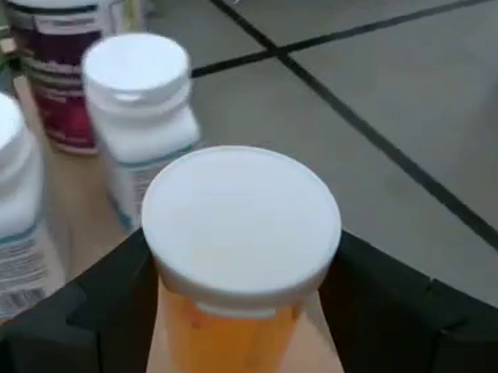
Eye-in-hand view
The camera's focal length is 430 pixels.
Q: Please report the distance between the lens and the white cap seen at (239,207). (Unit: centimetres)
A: About 9.6 cm from the camera.
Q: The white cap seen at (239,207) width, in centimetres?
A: My estimate is 4.3 cm.
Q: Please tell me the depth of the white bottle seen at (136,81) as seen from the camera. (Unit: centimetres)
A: About 14.2 cm.
